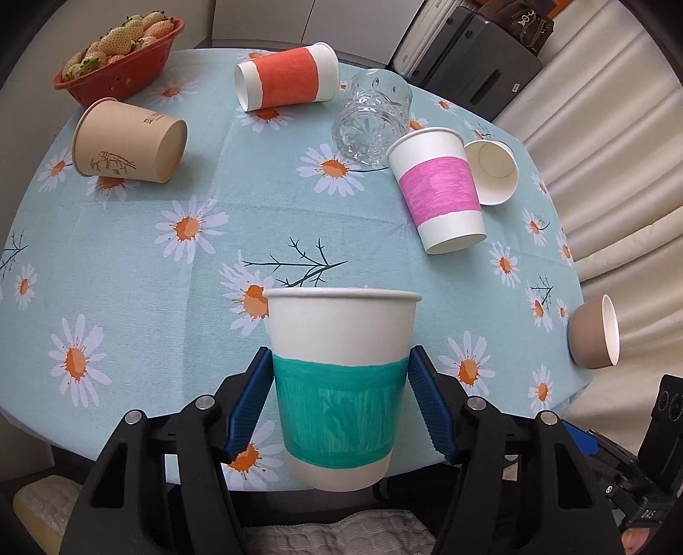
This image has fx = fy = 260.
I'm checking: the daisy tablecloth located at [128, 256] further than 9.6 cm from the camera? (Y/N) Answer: Y.
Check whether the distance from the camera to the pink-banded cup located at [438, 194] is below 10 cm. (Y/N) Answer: N.
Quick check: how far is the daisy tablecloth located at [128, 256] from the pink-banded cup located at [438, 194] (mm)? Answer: 231 mm.
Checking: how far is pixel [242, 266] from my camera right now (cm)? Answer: 16.8 cm.
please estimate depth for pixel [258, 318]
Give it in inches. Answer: 6.3 in.
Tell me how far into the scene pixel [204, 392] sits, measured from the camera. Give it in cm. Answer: 13.5 cm.
